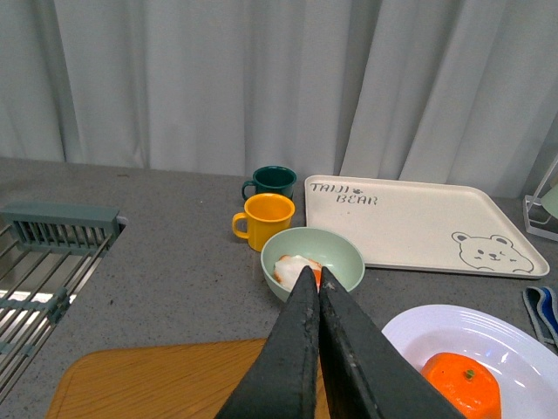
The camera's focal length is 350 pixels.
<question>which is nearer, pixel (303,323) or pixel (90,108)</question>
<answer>Pixel (303,323), by the look of it.</answer>
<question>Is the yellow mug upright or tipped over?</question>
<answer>The yellow mug is standing upright.</answer>
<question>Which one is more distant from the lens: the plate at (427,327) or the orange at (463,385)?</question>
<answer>Looks like the plate.</answer>
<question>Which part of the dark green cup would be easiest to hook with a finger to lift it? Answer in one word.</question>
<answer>Handle</answer>
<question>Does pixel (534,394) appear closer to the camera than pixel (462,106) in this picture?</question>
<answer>Yes</answer>
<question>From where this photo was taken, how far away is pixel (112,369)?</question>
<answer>About 14.0 inches.</answer>
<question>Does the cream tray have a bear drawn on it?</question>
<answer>Yes, it does.</answer>
